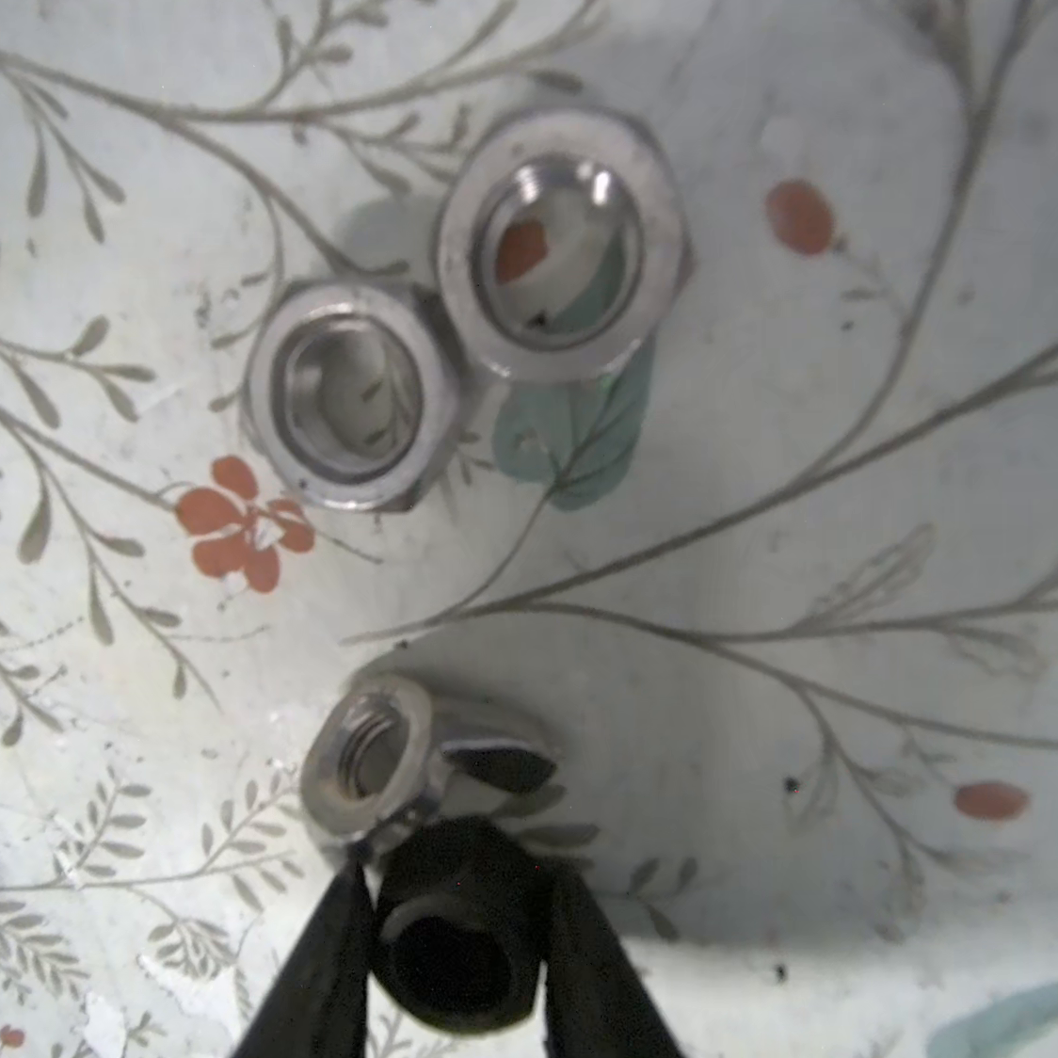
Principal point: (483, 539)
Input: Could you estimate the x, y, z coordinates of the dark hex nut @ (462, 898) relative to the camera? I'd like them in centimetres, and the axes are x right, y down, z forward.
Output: [0.1, 4.3, 8.0]
